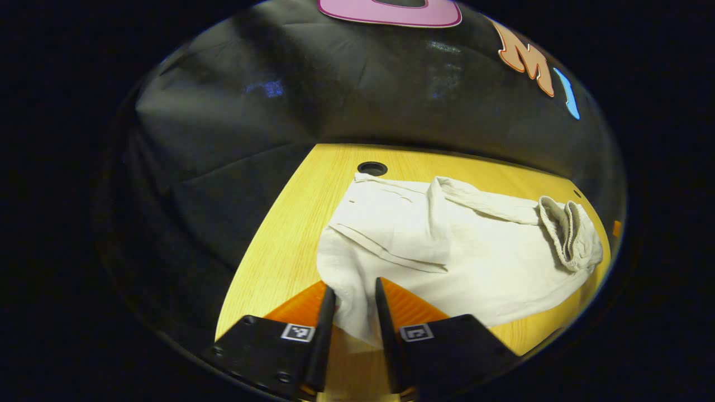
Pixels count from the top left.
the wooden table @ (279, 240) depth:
196 millimetres.
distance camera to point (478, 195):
238 millimetres.
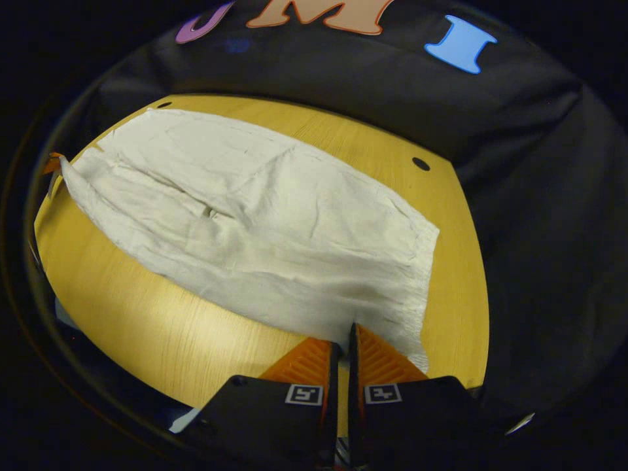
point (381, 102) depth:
444 millimetres.
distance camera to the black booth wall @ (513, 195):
459 millimetres.
